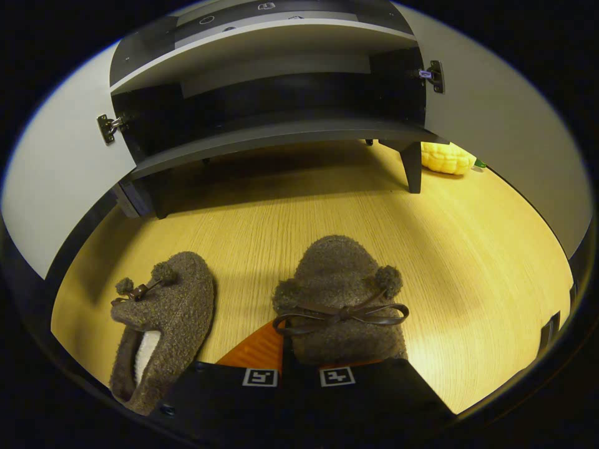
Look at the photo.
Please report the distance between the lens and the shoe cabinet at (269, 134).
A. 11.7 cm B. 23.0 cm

B

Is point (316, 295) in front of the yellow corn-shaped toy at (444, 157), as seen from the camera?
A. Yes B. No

A

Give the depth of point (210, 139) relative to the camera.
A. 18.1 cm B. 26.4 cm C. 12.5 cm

B

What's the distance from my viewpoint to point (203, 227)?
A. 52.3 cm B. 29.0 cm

B

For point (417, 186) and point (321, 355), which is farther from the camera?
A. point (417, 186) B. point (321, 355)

A

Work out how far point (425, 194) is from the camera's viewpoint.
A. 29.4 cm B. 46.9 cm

A

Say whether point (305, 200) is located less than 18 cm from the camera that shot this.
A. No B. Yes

A

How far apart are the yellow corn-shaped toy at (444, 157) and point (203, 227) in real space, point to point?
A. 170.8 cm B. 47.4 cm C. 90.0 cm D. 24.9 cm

B

